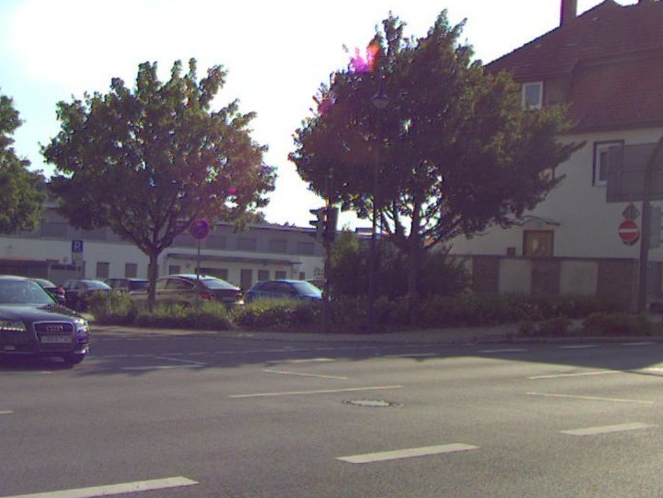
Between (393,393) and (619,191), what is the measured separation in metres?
19.4

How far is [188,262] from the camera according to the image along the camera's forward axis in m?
58.5

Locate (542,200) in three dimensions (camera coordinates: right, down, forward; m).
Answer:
(7.78, -1.76, 38.19)

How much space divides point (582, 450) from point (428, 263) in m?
22.9

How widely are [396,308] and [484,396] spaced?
15731 millimetres

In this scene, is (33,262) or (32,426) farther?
(33,262)

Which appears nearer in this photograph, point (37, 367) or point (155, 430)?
point (155, 430)

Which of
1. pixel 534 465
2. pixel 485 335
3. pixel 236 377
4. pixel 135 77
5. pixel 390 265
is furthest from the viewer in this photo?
pixel 390 265

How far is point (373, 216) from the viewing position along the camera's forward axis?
31203 millimetres

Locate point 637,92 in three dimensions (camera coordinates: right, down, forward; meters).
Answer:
(10.58, -5.34, 36.42)

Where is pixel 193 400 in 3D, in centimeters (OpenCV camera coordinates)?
(-154, 163, 1025)

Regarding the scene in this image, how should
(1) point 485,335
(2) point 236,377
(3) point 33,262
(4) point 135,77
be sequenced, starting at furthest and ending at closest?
(3) point 33,262
(4) point 135,77
(1) point 485,335
(2) point 236,377

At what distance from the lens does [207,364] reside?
1451 cm

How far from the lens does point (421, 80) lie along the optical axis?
2867 cm

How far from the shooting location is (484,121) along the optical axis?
94.9 ft

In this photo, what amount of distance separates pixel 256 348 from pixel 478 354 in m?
4.12

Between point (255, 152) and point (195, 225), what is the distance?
440 cm

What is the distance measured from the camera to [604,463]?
312 inches

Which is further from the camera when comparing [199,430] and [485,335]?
[485,335]

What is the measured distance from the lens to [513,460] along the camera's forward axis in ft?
26.0

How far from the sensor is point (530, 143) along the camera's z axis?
95.6 feet

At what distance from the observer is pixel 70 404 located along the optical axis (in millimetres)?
9506

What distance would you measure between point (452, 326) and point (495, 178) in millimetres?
4490
